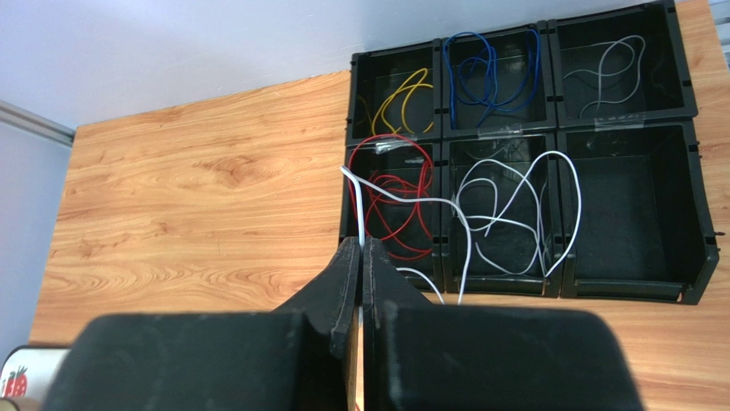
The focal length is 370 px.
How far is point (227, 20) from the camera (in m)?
0.49
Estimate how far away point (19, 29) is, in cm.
52.0
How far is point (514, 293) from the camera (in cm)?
41.0
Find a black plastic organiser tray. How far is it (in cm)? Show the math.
Position in the image: (642, 257)
Endpoints: (636, 128), (640, 298)
Size in the image = √((640 - 636)² + (298 - 128)²) = 170 px
Actual size ≈ 17.5 cm
Distance from the camera = focal length · actual size / size in the image = 370 · 17.5 / 170 = 38.1 cm
